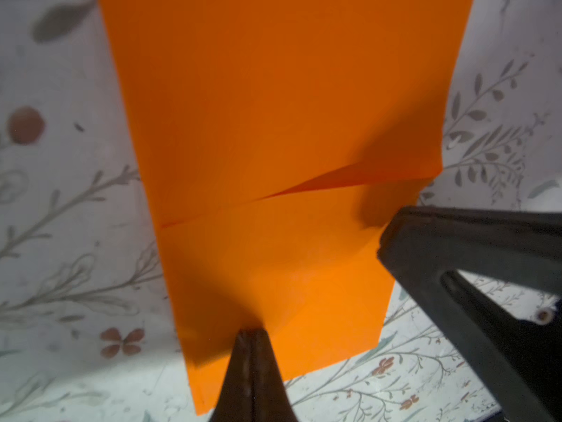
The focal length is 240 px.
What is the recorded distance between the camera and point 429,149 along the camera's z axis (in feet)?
0.301

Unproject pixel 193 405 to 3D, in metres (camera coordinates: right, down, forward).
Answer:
(-0.039, 0.080, 0.100)

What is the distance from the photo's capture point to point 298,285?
0.092 m

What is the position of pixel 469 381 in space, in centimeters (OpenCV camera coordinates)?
(16.1, 13.8, 22.6)

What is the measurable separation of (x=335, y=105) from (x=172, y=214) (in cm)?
5.5

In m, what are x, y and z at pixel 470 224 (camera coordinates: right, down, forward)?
(0.048, 0.003, 0.067)

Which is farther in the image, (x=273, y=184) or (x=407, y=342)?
(x=407, y=342)

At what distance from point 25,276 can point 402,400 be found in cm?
23.5

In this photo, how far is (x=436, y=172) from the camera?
0.098 meters

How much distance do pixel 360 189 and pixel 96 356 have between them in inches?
4.05

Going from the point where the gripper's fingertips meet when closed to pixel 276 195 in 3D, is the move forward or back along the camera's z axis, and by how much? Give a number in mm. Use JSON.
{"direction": "back", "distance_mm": 21}

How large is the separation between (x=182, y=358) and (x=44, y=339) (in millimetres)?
44

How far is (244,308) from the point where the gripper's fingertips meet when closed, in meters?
0.018

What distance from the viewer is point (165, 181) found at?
0.059 meters

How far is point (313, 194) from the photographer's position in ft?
0.256

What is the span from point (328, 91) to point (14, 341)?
0.112 metres

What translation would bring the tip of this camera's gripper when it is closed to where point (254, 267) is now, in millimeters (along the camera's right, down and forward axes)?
(3, -32, -13)

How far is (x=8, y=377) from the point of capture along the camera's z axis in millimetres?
62

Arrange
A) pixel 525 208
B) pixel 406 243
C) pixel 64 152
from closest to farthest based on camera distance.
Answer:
pixel 64 152 < pixel 406 243 < pixel 525 208

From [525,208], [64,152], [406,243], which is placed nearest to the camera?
[64,152]

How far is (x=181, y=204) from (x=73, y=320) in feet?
0.154

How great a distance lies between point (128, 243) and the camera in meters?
0.062

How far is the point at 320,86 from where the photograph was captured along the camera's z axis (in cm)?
6.6

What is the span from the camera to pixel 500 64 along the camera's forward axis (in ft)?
0.297

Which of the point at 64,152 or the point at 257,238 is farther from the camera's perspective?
the point at 257,238

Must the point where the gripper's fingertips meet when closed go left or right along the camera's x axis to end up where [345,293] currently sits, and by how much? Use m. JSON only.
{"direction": "right", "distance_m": 0.039}

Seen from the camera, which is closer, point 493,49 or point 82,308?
point 82,308
